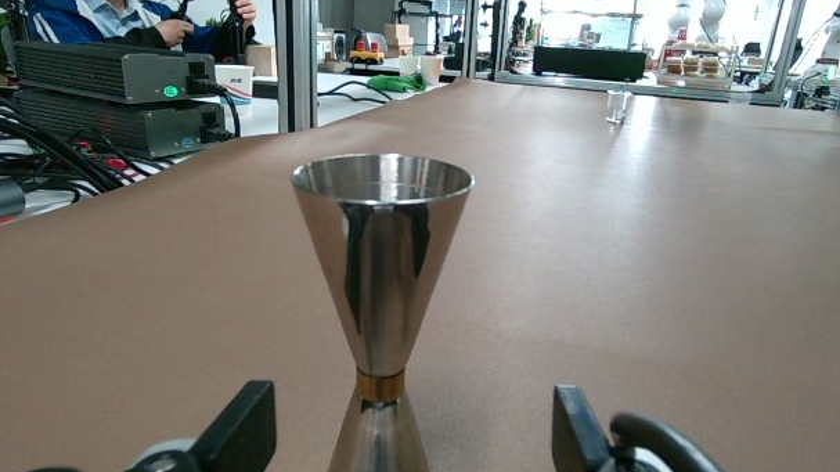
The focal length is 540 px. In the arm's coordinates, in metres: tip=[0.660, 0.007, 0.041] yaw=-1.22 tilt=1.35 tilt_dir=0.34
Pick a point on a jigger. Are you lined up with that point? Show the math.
Jigger: pixel (379, 334)
Where the gripper would land, going straight down: (413, 417)
Gap right in the picture ≈ -0.009 m
Gap up in the picture ≈ -0.007 m (measured in the arm's xy plane; from this camera angle, the point appears above the landing spot)
Picture right, in the arm's axes = (cos(yaw), sin(yaw)) = (cos(-1.22), sin(-1.22)) = (0.344, -0.939)
Picture up, in the arm's axes = (-sin(yaw), cos(yaw)) = (0.939, 0.344)
Move = gap right × picture right + gap up × picture up = -0.009 × (0.344, -0.939) + (-0.007) × (0.939, 0.344) = (-0.010, 0.006) m
Goal = tip + move = (0.660, 0.007) + (-0.010, 0.006) = (0.650, 0.013) m
Length of the move = √((-0.010)² + 0.006²) = 0.012 m
Lined up (within 0.02 m)? 0.012 < 0.02, so yes
